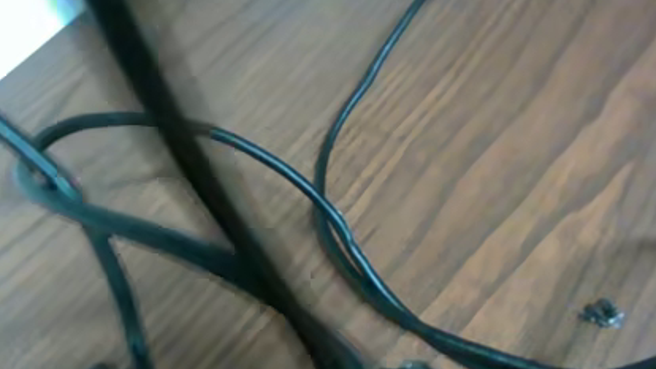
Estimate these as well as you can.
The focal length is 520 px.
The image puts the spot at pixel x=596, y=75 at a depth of 247 millimeters.
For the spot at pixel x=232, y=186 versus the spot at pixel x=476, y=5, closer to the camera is the spot at pixel x=232, y=186.
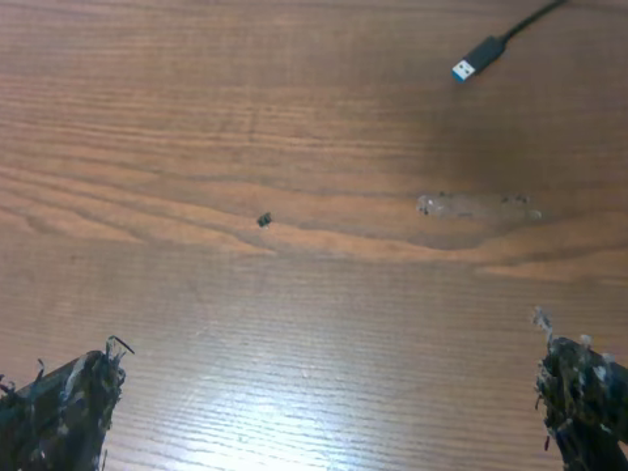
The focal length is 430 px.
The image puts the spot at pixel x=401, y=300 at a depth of 290 millimeters.
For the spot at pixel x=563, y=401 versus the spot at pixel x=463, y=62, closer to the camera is the spot at pixel x=563, y=401.
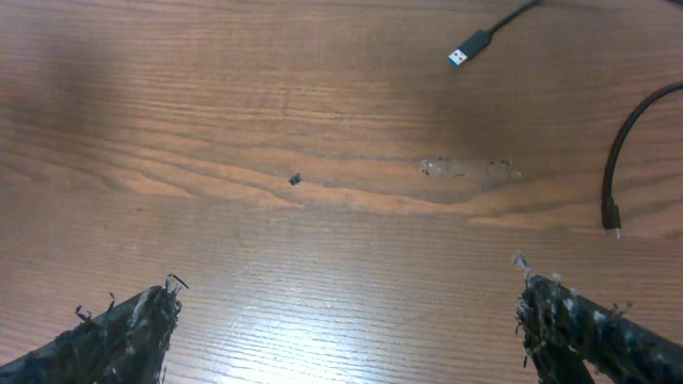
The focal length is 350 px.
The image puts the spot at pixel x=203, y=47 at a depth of 345 millimeters.
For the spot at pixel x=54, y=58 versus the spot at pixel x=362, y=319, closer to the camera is the spot at pixel x=362, y=319.
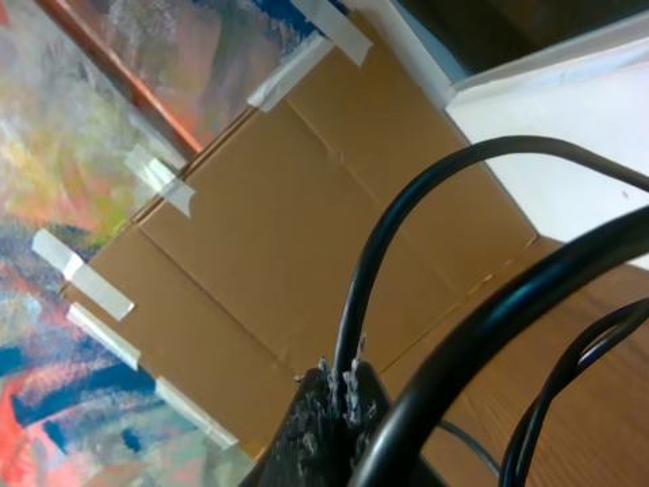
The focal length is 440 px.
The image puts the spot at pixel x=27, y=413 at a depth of 943 millimeters.
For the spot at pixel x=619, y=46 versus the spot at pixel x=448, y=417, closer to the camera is the spot at pixel x=619, y=46.
